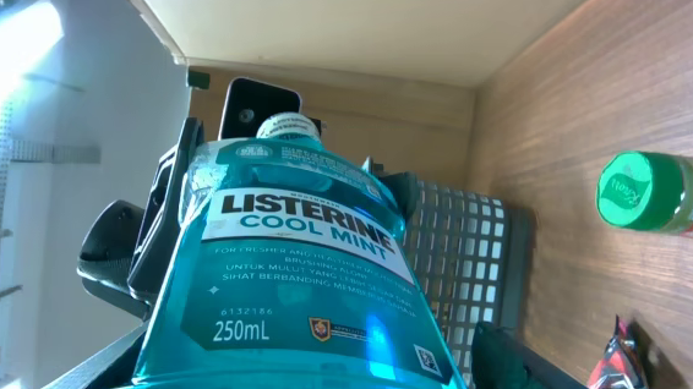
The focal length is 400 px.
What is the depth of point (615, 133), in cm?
47.8
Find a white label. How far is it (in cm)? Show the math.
Location: (271, 213)
Edges: (209, 207), (398, 247)
Apparent size = sqrt((398 - 209)**2 + (247 - 207)**2) = 193 px
Actual size ~ 4.8 cm
Depth = focal length * actual size / apparent size = 400 * 4.8 / 193 = 9.9 cm
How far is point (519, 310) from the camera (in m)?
0.642
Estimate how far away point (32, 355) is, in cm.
241.5
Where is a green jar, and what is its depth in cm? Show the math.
Location: (658, 188)
Edges: (655, 232), (665, 154)
Apparent size = sqrt((665 - 655)**2 + (232 - 154)**2) = 79 px
Actual size ~ 6.3 cm
Depth = focal length * actual size / apparent size = 400 * 6.3 / 79 = 31.9 cm
